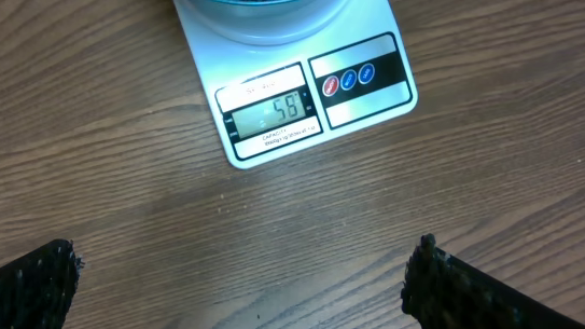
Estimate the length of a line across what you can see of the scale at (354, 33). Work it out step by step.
Physical size ~ 15.1 cm
Edge pixels: (202, 82), (394, 18)
Size in the image = sqrt((394 - 202)**2 + (82 - 18)**2) = 202 px
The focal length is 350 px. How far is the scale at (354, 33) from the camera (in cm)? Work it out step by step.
Depth = focal length * physical size / size in the image = 350 * 15.1 / 202 = 26.2 cm
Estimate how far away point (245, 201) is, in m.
0.274
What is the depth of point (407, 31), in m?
0.282
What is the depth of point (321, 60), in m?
0.259
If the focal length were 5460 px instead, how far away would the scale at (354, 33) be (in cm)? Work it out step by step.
Depth = focal length * physical size / size in the image = 5460 * 15.1 / 202 = 408.1 cm
